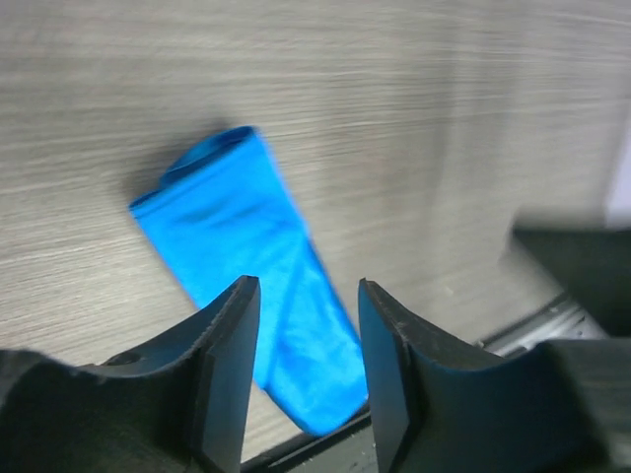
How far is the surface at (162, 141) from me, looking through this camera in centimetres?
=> Roughly 22 centimeters.
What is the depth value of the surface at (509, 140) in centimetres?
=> Depth: 40 centimeters.
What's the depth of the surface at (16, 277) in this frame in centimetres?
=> Maybe 20 centimeters.
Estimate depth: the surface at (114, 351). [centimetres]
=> Looks like 24 centimeters.
